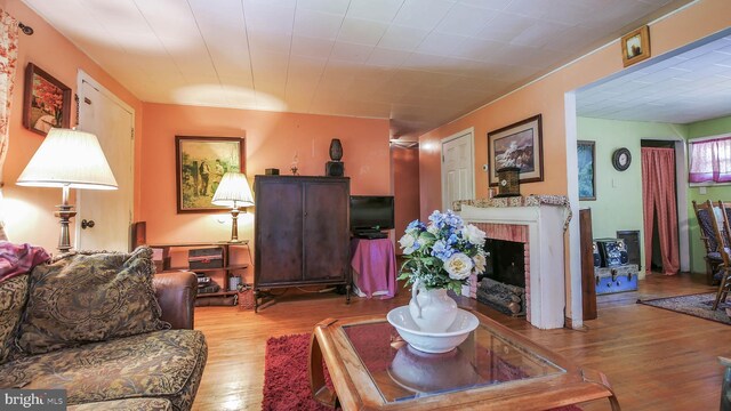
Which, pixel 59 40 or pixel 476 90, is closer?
pixel 59 40

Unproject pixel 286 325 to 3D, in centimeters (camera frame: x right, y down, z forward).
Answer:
(-71, 108, 273)

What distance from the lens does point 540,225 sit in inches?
104

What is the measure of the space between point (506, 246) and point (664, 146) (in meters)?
3.75

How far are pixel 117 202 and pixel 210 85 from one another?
1488mm

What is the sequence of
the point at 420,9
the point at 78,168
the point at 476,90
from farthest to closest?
the point at 476,90 > the point at 420,9 > the point at 78,168

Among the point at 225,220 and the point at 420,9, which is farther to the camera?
the point at 225,220

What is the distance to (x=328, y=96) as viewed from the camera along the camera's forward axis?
343 centimetres

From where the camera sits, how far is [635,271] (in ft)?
12.4

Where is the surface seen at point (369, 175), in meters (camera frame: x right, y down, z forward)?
(0.06, -0.42, 4.23)

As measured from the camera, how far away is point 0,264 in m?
1.21

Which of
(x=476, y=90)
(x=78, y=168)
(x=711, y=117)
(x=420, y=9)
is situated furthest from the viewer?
(x=711, y=117)

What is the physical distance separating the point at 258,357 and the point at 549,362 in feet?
5.94

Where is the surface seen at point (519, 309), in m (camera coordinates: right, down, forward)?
(1.49, 1.02, 2.96)

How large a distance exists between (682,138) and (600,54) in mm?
3756

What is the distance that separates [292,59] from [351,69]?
52cm

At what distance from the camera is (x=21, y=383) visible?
103cm

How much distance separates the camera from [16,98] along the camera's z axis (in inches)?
70.5

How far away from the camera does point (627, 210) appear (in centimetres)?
443

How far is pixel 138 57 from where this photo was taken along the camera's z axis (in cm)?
254

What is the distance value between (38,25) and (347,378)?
2858 mm

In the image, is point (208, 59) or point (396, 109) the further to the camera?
point (396, 109)

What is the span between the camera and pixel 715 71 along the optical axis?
112 inches
